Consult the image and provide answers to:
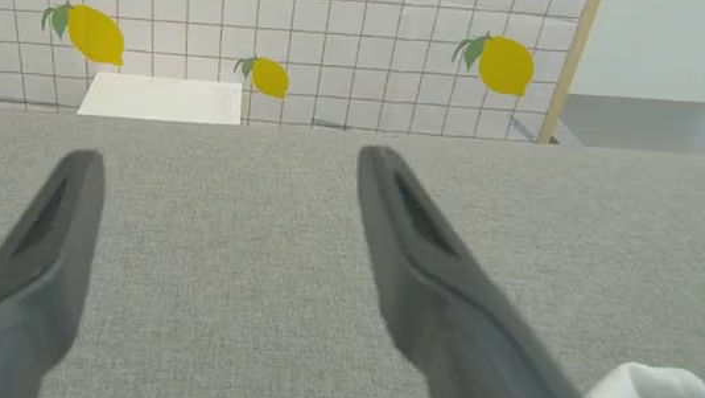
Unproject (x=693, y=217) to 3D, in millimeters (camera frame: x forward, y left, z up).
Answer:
(423, -192, -8)

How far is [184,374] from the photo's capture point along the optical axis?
263 mm

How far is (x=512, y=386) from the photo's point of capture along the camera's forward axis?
88 millimetres

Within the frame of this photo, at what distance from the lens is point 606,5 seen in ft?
3.775

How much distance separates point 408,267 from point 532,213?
30.6 cm

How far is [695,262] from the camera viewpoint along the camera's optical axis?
1.264ft

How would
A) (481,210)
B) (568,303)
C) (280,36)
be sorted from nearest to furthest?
1. (568,303)
2. (481,210)
3. (280,36)

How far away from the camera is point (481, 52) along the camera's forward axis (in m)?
0.967

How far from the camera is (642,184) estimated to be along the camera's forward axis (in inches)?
17.82

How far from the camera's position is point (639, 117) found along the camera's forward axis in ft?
4.267

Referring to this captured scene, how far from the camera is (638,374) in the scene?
27.7 cm

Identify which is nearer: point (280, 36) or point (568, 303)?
point (568, 303)

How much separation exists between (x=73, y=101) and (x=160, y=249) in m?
0.689

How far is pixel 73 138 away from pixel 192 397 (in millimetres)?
219

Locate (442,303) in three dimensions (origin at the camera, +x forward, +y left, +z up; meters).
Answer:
(0.100, -0.012, -0.015)

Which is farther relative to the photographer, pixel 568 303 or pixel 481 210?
pixel 481 210

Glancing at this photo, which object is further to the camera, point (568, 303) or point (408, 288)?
point (568, 303)

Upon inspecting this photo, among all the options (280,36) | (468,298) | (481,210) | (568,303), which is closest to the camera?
(468,298)

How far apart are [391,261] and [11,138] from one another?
36.4 cm

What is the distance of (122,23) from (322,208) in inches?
24.71

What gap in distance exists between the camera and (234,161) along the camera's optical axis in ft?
1.321

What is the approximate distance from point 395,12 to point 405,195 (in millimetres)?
835

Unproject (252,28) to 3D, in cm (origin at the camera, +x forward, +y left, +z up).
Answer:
(89.4, 13.9, 24.2)
